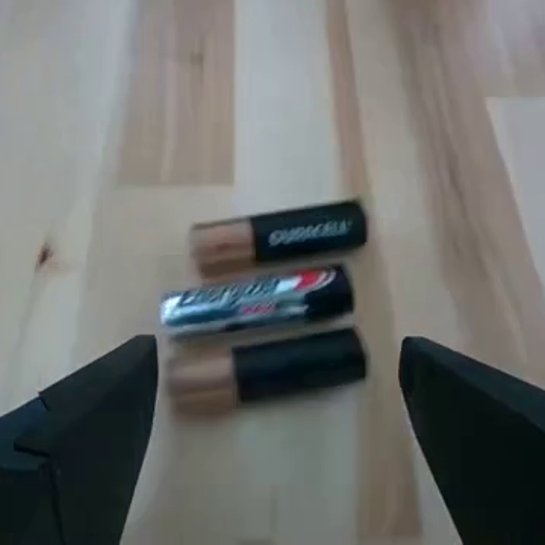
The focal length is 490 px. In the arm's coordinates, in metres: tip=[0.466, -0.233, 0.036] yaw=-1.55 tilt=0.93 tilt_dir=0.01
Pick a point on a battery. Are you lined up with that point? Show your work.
Battery: pixel (303, 295)
Spot straight below the gripper: (278, 380)
Offset right in the picture ≈ 0.007 m
Offset up in the picture ≈ 0.021 m
Picture right, in the arm's axes = (cos(yaw), sin(yaw)) = (cos(-1.55), sin(-1.55)) = (0.021, -1.000)
Picture up, in the arm's axes = (-sin(yaw), cos(yaw)) = (1.000, 0.021)
Move = offset right * picture right + offset up * picture up = 0.007 * (0.021, -1.000) + 0.021 * (1.000, 0.021) = (0.021, -0.007) m
Target = tip + move = (0.466, -0.233) + (0.021, -0.007) = (0.487, -0.240) m
Length of the move = sqrt(0.021^2 + (-0.007)^2) = 0.022 m
Lined up (within 0.02 m)? 0.022 >= 0.02, so no
